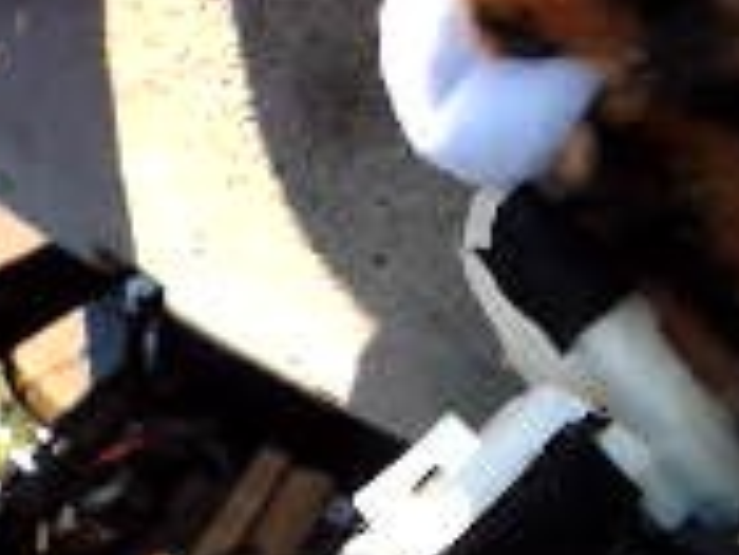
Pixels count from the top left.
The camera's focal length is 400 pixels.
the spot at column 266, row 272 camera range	12.1 cm.
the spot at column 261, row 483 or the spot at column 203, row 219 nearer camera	The spot at column 203, row 219.
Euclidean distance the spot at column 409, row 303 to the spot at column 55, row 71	14.7 cm.
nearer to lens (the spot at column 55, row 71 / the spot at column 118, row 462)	The spot at column 55, row 71.
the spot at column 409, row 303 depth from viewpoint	11.3 cm.
